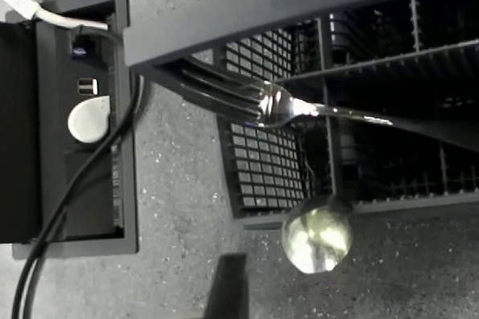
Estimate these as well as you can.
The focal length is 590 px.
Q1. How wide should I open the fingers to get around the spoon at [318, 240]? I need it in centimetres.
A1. 3.6 centimetres

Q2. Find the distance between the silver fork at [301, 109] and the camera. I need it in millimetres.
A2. 311 millimetres

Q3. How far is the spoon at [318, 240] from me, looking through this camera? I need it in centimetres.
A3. 28.5 centimetres

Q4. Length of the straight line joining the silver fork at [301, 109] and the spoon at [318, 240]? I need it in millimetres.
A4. 73 millimetres

